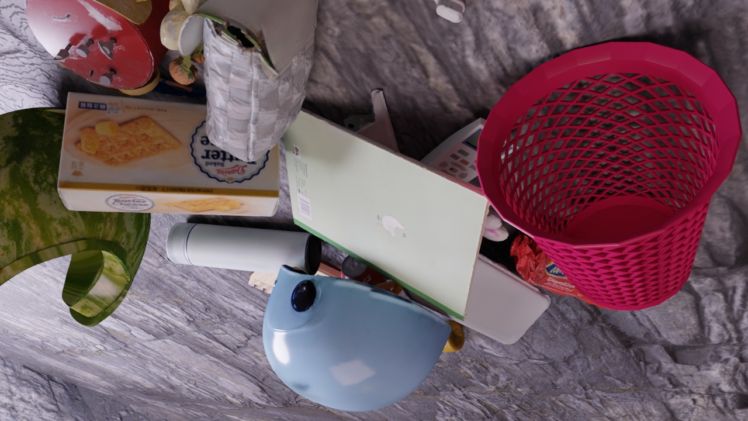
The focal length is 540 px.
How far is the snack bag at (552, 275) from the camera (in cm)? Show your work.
Edges: (520, 233), (603, 308)
Actual size across the view: about 13.8 cm
Apparent size = sqrt((603 - 520)^2 + (308 - 233)^2) = 112 px
Distance = focal length * actual size / apparent size = 540 * 13.8 / 112 = 66.5 cm
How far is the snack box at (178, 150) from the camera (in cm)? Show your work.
Edges: (60, 152), (279, 159)
Actual size across the view: about 22.7 cm
Apparent size = sqrt((279 - 60)^2 + (159 - 152)^2) = 219 px
Distance = focal length * actual size / apparent size = 540 * 22.7 / 219 = 56.0 cm
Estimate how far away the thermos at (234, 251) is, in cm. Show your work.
Edges: (166, 242), (321, 255)
Actual size across the view: about 23.4 cm
Apparent size = sqrt((321 - 166)^2 + (255 - 242)^2) = 156 px
Distance = focal length * actual size / apparent size = 540 * 23.4 / 156 = 81.0 cm
